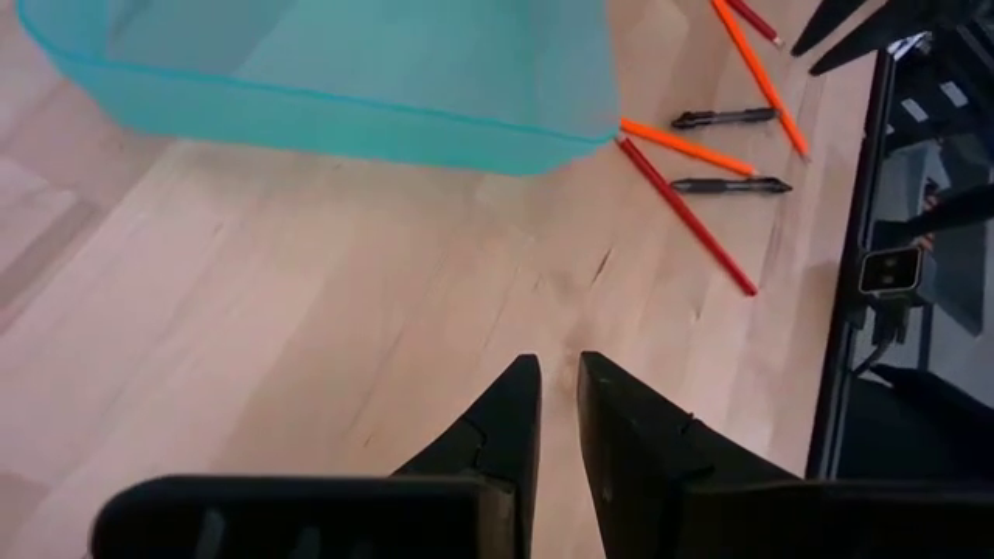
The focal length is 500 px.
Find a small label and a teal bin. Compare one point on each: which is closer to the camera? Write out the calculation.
Small label: at (909, 103), depth ~ 71.1 cm
Teal bin: at (429, 83), depth ~ 31.0 cm
Depths: 31.0 < 71.1
Answer: teal bin
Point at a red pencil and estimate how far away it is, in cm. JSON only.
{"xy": [649, 173], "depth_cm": 37.1}
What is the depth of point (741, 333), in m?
0.39
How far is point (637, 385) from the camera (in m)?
0.09
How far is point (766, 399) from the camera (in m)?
0.39
